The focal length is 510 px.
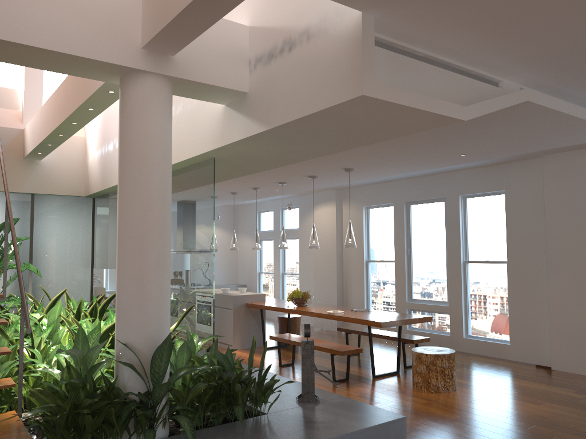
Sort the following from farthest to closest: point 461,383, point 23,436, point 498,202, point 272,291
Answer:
1. point 272,291
2. point 498,202
3. point 461,383
4. point 23,436

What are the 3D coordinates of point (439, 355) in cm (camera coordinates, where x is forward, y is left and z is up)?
(531, -153, -143)

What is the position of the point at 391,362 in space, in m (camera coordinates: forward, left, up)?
(6.80, -1.32, -1.92)

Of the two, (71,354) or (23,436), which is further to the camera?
(71,354)

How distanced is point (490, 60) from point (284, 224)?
8345 mm

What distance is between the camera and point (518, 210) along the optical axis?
690 cm

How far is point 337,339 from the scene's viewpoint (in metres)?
8.67

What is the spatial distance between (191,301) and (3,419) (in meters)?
1.81

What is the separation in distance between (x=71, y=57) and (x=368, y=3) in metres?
1.68

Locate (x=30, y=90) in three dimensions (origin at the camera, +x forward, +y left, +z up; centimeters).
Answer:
(667, 346, 170)

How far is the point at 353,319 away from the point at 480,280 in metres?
2.50

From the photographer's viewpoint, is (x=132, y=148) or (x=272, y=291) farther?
(x=272, y=291)

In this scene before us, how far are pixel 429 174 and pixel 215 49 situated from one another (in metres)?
5.37

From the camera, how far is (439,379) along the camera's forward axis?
5.30m

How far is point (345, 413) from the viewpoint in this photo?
345 cm

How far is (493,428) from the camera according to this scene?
166 inches

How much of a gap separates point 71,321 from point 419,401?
3.42 meters

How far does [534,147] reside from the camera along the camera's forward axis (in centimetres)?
517

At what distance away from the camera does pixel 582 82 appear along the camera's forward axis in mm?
3749

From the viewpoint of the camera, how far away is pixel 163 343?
9.39 ft

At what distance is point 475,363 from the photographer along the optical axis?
6.70 metres

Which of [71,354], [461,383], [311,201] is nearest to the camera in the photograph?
[71,354]

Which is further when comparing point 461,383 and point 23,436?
point 461,383
